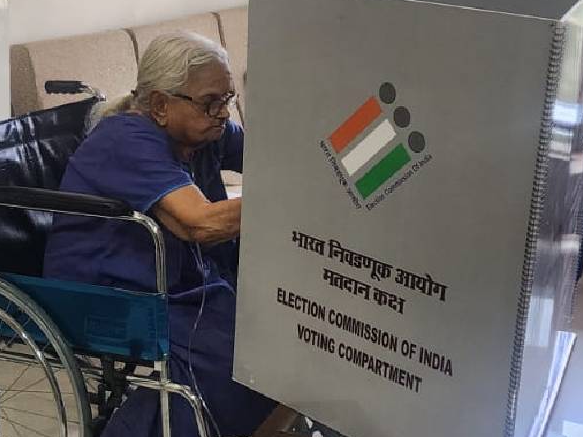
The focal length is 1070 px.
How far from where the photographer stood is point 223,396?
196 cm

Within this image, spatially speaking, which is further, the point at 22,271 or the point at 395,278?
the point at 22,271

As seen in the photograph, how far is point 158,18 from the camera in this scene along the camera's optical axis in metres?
3.84

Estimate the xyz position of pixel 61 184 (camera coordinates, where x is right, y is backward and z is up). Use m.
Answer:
(-0.43, -2.01, 0.06)

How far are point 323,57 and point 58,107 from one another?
1.19 metres

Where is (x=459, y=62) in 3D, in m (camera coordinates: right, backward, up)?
(0.16, -1.00, 0.15)

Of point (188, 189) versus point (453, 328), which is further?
point (188, 189)

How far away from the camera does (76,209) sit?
1.80 m

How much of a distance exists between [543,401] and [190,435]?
789mm

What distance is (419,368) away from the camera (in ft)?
3.69

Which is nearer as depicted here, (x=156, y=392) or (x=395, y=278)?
(x=395, y=278)

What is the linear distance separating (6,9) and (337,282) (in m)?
1.87

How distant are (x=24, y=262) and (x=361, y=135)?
116cm

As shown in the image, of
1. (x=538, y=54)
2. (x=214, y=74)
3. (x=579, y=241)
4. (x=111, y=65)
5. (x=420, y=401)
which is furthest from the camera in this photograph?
(x=111, y=65)

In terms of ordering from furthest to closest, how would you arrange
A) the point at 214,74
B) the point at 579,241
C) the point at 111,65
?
the point at 111,65 > the point at 214,74 > the point at 579,241

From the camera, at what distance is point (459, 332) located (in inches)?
42.6

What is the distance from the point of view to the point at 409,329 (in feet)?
3.68

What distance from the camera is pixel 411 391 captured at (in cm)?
114

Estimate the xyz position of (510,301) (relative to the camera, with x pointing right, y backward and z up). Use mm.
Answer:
(214, -1043, -81)

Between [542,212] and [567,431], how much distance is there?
1732 mm

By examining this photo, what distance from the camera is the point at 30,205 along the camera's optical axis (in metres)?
1.85

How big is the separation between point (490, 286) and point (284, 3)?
37cm

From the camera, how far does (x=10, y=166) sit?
2045 millimetres
